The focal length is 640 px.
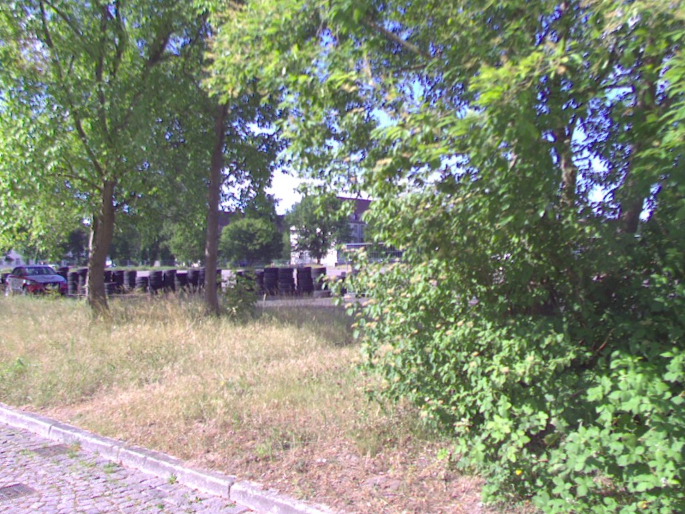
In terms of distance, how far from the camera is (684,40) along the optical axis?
8.84 feet

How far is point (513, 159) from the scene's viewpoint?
9.74 ft

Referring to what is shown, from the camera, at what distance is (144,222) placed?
16.7 meters

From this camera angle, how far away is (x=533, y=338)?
426 cm

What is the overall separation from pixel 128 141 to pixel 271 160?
9.02ft

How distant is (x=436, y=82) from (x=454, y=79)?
19 centimetres

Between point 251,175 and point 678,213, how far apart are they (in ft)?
25.9

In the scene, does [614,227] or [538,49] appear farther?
[614,227]

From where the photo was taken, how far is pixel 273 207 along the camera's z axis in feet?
41.5

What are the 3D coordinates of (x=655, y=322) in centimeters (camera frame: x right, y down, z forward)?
(192, 39, 400)

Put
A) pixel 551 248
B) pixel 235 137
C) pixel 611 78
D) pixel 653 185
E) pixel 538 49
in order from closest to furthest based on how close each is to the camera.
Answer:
pixel 538 49, pixel 611 78, pixel 653 185, pixel 551 248, pixel 235 137

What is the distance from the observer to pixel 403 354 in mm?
7337

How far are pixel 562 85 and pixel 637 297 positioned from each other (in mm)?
2380

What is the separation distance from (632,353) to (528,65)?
88.9 inches

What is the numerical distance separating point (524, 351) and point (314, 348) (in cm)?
416

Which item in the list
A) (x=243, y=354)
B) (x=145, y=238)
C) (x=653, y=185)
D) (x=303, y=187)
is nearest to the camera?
(x=653, y=185)

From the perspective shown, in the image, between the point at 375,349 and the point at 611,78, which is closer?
the point at 611,78

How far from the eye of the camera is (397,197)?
493 centimetres

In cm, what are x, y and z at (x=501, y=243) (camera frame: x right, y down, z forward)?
(107, -9, 440)

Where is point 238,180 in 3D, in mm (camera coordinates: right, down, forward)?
(-1768, -1257, 10777)

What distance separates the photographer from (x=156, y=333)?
999 centimetres

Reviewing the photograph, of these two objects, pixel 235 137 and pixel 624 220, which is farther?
pixel 235 137

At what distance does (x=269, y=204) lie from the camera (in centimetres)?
1256
